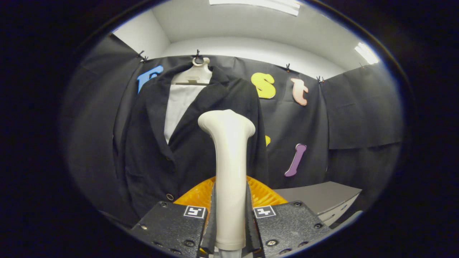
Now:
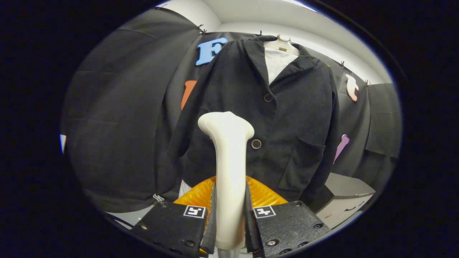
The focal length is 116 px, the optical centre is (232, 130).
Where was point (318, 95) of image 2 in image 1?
hidden
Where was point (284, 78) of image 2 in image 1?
[181, 128]
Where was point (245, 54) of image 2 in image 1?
[147, 102]
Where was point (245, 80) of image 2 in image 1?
[146, 137]
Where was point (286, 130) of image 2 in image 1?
hidden
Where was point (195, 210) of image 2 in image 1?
on the gripper
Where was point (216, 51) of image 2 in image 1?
hidden
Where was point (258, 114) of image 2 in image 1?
[162, 174]
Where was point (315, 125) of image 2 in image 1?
hidden
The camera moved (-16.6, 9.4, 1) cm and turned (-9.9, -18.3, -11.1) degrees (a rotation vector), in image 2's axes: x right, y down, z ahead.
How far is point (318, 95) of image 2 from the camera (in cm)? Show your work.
Match in image 1: hidden, so can't triangulate
Estimated depth: about 24.4 cm
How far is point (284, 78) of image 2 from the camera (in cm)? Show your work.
Match in image 1: (181, 128)
Lens distortion: too large to triangulate
Estimated depth: about 25.6 cm
